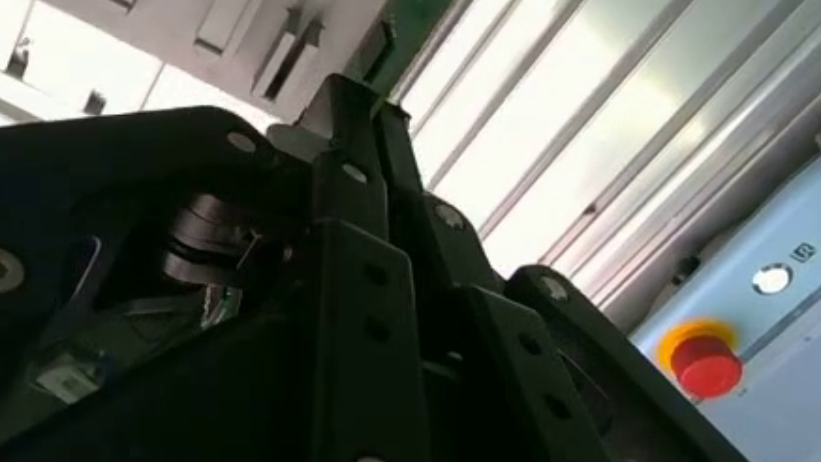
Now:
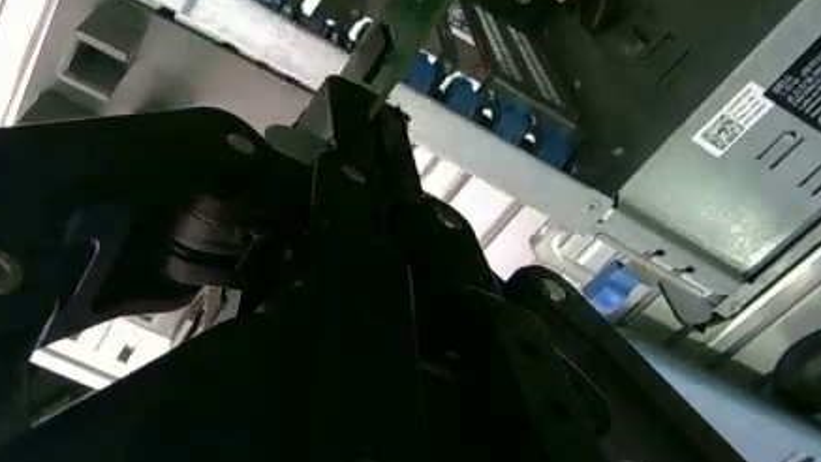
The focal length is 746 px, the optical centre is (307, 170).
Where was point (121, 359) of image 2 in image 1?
hidden
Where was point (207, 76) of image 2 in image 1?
out of view
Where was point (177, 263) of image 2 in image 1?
on the gripper
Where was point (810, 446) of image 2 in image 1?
out of view
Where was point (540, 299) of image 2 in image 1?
on the gripper
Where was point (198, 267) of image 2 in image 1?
on the gripper
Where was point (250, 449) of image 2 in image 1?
on the gripper
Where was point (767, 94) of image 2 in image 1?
out of view
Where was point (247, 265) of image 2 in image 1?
on the gripper
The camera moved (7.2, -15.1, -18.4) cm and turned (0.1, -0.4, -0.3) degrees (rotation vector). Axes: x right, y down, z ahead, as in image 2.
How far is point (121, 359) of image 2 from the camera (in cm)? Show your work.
In image 1: hidden, so can't triangulate
Depth by eye ≈ 55.3 cm
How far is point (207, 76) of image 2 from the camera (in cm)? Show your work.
In image 1: out of view, so can't triangulate
Depth by eye ≈ 42.2 cm
